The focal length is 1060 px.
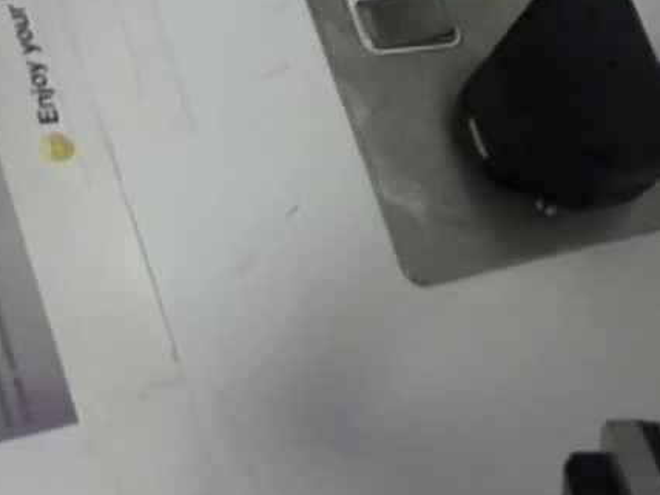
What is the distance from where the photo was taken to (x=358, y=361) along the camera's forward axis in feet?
0.739

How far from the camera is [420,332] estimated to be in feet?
0.763

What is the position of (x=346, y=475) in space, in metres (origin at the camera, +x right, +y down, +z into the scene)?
(0.004, 0.047, 0.214)

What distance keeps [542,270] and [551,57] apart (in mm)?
49

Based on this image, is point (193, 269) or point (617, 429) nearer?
point (617, 429)

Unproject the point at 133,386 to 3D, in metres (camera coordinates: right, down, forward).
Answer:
(-0.037, 0.027, 0.207)

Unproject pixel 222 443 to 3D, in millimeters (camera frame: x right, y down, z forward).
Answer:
(-21, 39, 208)

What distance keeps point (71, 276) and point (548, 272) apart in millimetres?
109

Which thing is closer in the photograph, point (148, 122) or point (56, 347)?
point (56, 347)

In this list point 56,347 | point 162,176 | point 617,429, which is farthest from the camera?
point 162,176

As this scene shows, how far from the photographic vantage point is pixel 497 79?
0.815ft

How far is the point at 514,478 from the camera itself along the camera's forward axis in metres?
0.227

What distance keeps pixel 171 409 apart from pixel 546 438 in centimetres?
8.4

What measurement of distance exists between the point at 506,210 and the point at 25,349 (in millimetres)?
114

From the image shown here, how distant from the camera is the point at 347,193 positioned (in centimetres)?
24.0

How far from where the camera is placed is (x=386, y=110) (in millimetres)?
252

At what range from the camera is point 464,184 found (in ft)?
0.825

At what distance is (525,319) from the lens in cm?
24.3

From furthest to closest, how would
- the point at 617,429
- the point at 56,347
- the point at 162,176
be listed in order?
the point at 162,176, the point at 56,347, the point at 617,429

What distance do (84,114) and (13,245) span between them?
0.033 m

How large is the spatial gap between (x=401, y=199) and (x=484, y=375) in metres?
0.045

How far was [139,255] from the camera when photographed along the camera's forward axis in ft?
0.715

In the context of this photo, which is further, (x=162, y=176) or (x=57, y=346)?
(x=162, y=176)
